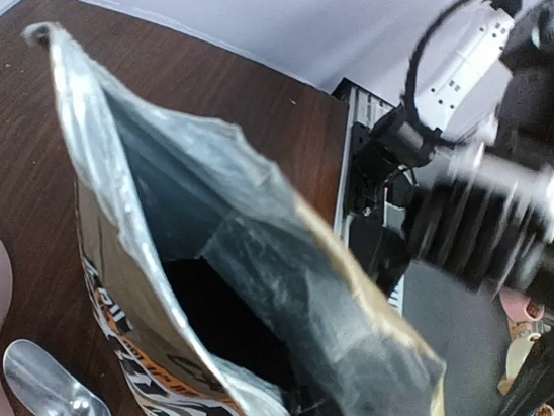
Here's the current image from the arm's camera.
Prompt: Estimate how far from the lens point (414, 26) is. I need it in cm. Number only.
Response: 52.5

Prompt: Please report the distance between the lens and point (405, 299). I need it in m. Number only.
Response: 0.462

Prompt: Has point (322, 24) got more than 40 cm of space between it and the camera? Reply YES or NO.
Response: YES

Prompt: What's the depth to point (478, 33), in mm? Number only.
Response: 352

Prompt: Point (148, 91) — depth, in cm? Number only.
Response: 46.8

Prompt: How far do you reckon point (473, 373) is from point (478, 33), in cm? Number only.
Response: 51.1

